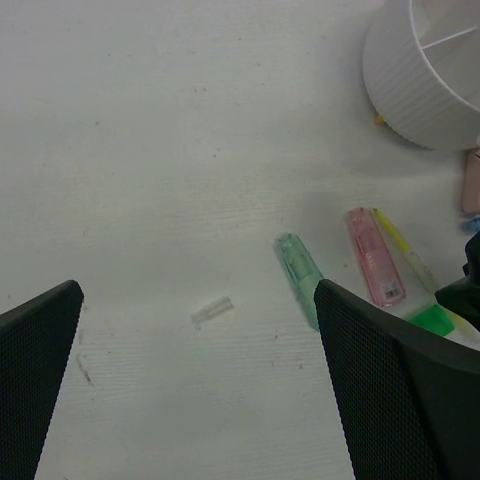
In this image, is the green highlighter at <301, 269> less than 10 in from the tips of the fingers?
yes
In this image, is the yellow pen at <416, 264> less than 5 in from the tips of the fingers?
no
